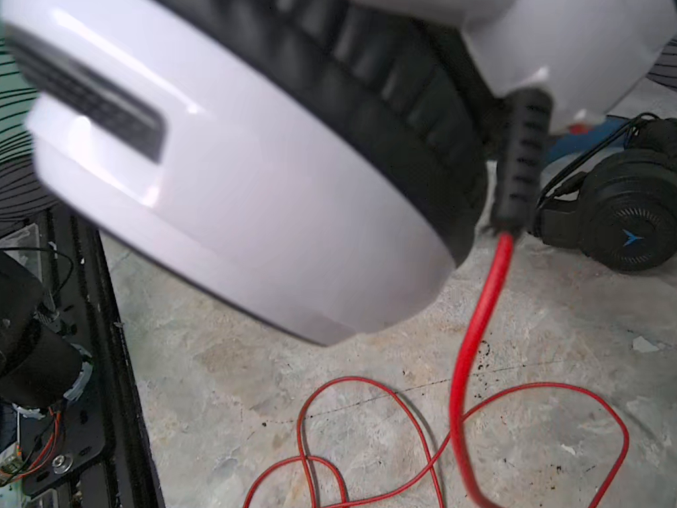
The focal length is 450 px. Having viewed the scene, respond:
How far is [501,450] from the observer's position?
1.054 feet

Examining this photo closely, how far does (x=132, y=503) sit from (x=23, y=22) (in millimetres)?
408

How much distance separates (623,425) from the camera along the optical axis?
30.3cm

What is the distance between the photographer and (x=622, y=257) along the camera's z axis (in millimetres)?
361

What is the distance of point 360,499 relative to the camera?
33.3 cm

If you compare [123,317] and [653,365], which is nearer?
[653,365]

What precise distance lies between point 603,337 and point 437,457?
0.175 m

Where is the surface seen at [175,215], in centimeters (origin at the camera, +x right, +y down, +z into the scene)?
(-2.1, -0.5, 6.8)

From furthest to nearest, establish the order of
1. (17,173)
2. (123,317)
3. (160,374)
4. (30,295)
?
1. (17,173)
2. (123,317)
3. (160,374)
4. (30,295)

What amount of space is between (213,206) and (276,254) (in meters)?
0.010

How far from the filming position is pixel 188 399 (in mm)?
443

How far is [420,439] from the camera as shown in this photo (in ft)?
1.135

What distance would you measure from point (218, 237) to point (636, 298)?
41.7 cm

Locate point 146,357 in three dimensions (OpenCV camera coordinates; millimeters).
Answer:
(-188, 101, 493)

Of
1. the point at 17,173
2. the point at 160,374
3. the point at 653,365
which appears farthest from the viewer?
the point at 17,173

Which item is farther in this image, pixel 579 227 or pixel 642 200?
pixel 579 227

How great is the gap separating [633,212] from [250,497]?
0.379 meters

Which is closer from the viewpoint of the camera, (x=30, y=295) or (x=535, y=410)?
(x=535, y=410)

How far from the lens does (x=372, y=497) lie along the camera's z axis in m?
0.331

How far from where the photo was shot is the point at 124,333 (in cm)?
52.3

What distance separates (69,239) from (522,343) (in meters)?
0.583

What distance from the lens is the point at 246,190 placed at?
65 millimetres

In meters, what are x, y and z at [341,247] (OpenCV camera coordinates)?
(0.001, -0.001, 0.069)
